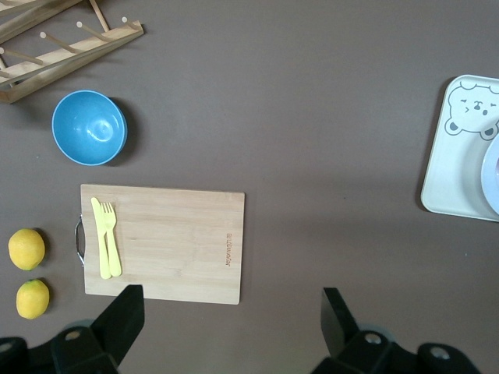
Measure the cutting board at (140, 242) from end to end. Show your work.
True size: about 32.2 cm
Opposite edges: (85, 240), (241, 248)
Apparent size = sqrt((241 - 85)^2 + (248 - 240)^2) = 156 px
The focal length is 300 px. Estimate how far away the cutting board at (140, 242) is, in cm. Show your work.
Distance from the camera = focal length * true size / apparent size = 300 * 32.2 / 156 = 61.9 cm
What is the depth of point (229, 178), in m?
0.604
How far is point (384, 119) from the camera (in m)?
0.581
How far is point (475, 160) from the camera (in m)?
0.586
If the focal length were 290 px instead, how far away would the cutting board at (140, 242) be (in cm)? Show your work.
Distance from the camera = focal length * true size / apparent size = 290 * 32.2 / 156 = 59.9 cm
